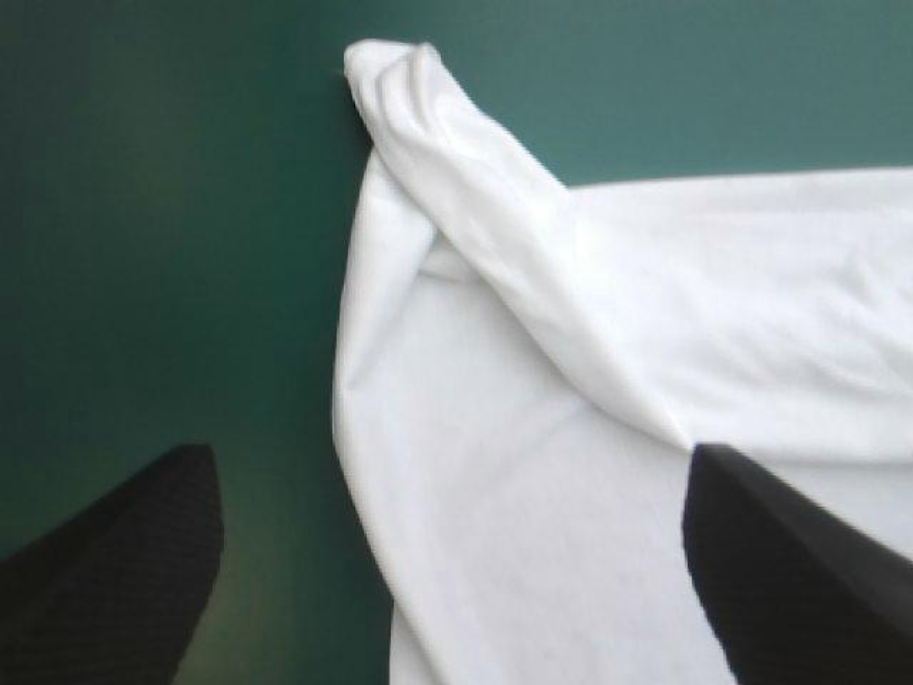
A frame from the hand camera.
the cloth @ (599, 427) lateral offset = Right 67 millimeters
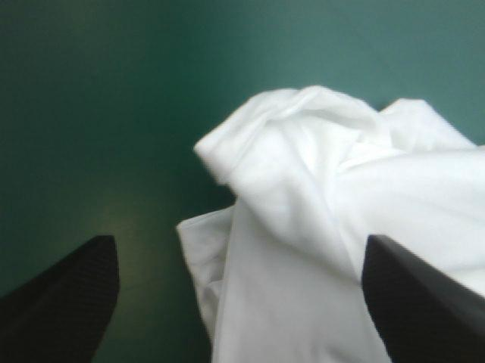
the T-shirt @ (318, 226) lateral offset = Right 31 millimeters
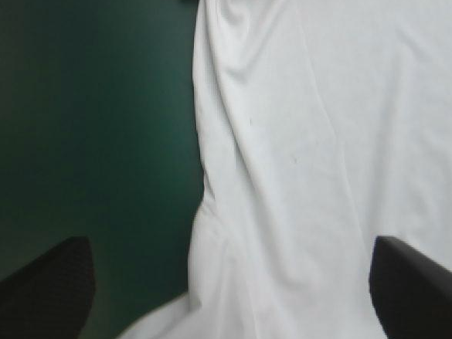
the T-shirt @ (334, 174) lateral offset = Right 91 millimeters
